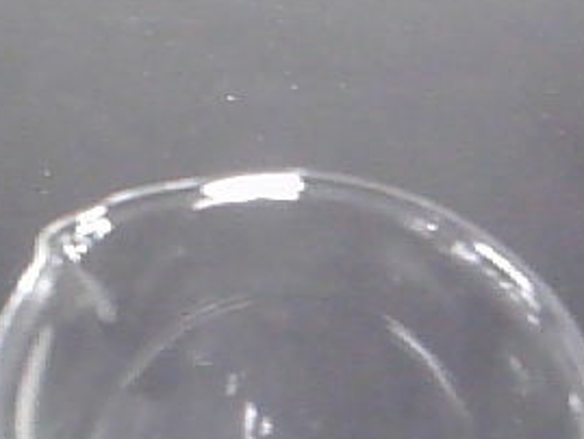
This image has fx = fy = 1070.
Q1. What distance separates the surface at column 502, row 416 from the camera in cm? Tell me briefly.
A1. 11.1 centimeters.

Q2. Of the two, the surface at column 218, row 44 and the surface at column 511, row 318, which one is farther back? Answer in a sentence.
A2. That would be the surface at column 218, row 44.

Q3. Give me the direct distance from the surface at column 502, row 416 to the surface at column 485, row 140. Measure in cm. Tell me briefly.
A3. ~10.2 centimeters

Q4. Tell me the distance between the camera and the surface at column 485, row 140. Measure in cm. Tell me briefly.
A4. 20.6 centimeters, roughly.

